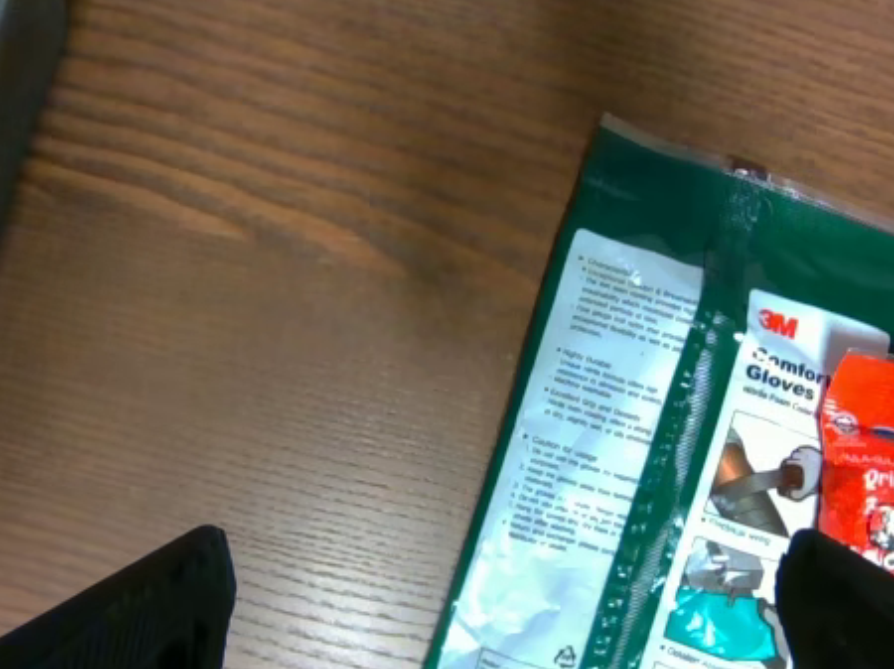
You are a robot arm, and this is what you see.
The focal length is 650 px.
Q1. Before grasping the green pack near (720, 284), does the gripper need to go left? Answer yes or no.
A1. No

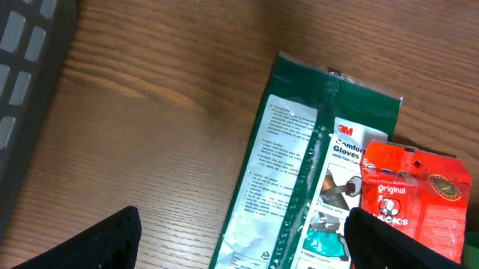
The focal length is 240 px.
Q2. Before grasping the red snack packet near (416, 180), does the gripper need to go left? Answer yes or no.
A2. No

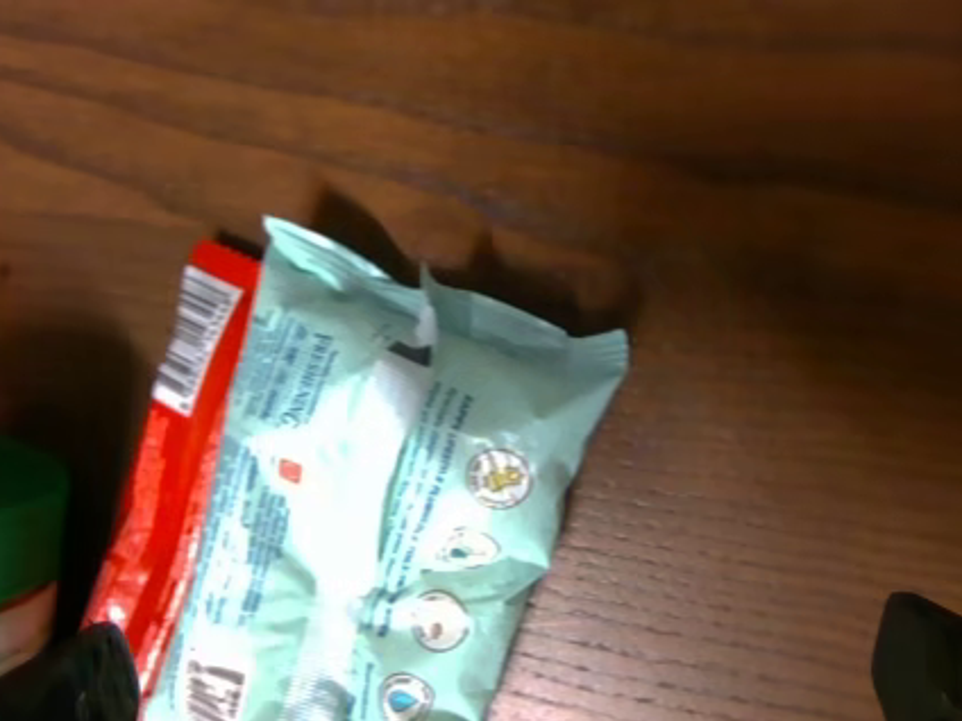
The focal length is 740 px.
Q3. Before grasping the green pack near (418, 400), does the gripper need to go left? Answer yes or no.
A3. Yes

